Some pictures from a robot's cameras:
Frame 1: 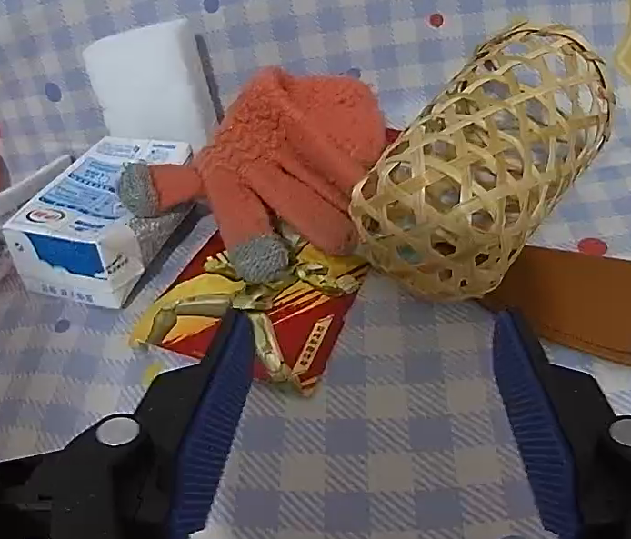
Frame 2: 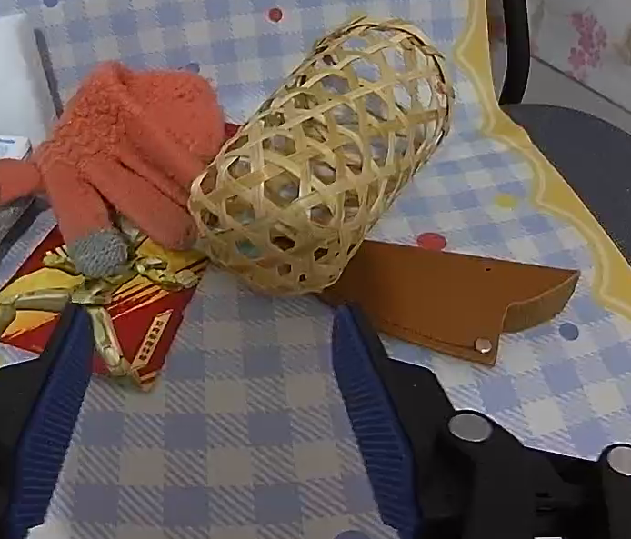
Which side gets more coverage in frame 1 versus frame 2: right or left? Left.
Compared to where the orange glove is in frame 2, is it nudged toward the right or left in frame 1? Right.
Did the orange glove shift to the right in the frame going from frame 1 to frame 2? No.
